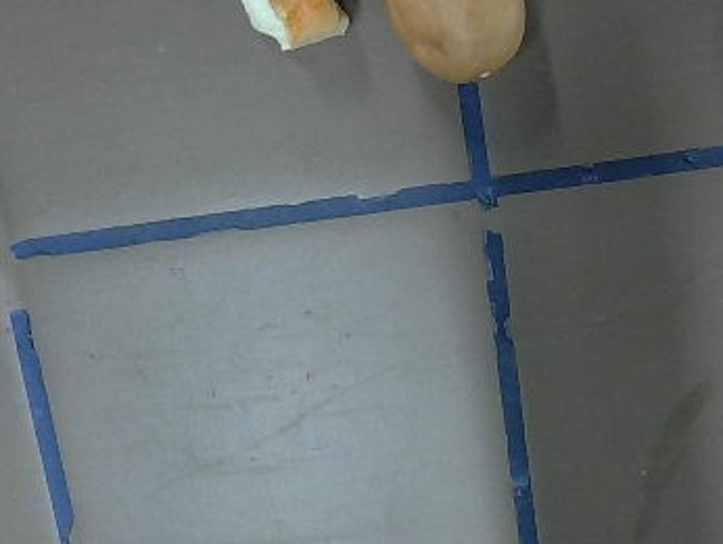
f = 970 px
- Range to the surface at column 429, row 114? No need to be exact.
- Roughly 47cm.
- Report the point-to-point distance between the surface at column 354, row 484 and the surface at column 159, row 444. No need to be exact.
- Somewhere around 10cm.
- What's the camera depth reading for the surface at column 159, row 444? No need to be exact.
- I'd estimate 51cm.
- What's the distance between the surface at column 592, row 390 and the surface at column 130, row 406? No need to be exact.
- Looks like 24cm.
